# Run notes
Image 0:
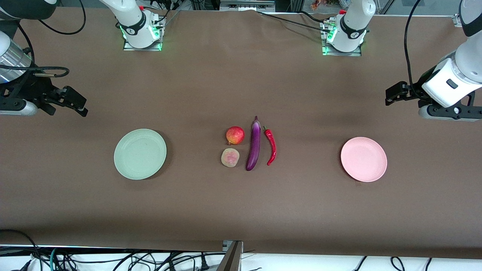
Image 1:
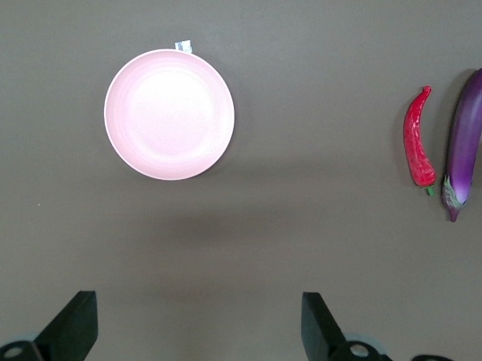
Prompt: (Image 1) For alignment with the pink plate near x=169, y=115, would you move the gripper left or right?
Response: Left

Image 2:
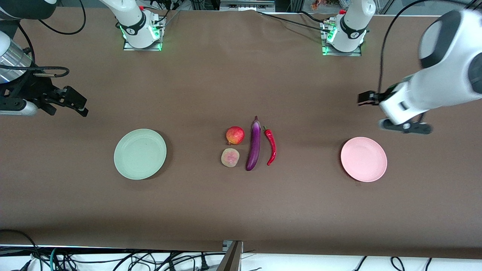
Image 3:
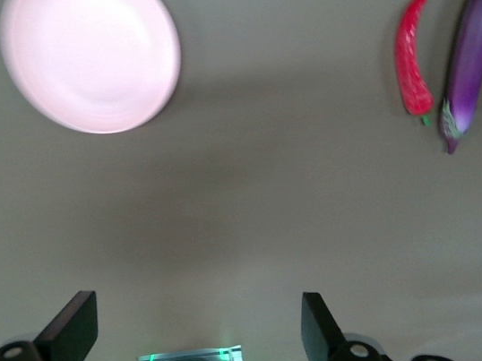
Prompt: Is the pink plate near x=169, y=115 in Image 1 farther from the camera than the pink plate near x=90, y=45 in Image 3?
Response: Yes

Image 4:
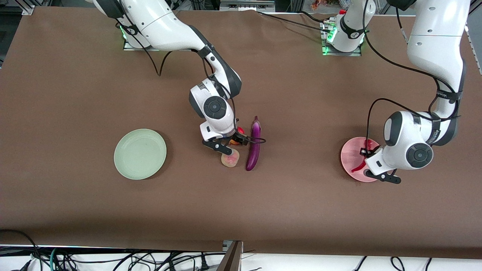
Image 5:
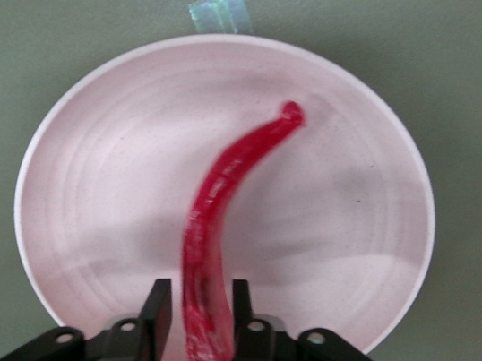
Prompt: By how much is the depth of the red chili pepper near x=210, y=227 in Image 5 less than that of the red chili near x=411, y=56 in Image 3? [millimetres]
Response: 269 millimeters

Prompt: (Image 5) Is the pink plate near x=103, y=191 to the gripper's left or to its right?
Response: Left

